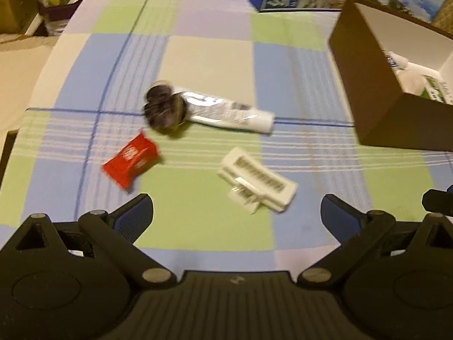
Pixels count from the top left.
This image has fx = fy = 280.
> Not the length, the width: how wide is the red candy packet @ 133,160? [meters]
That'd be about 0.035 m.
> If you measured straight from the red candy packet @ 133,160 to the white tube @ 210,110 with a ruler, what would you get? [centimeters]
Roughly 12.2 cm in a straight line.
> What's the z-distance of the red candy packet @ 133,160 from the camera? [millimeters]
Close to 284 mm.
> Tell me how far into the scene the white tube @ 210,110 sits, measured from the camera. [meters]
The depth is 0.357 m.
